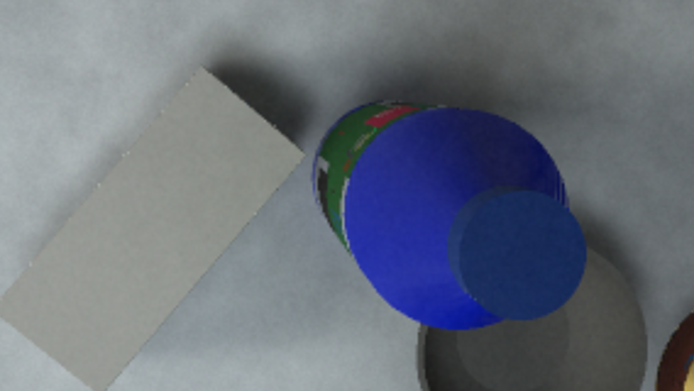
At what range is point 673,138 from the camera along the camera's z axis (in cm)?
45.4

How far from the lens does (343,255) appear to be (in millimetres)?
442

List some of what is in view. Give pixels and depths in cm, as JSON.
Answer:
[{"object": "block", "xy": [150, 230], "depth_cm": 38.4}, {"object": "bottle", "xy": [423, 199], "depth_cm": 26.8}, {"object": "bowl", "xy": [541, 377], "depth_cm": 45.4}]

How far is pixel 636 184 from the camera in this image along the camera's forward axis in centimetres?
45.4

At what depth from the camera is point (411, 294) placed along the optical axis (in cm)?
28.5

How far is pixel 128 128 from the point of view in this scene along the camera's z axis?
42.6 cm

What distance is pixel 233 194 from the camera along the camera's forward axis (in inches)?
15.21

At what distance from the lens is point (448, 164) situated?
0.271 m
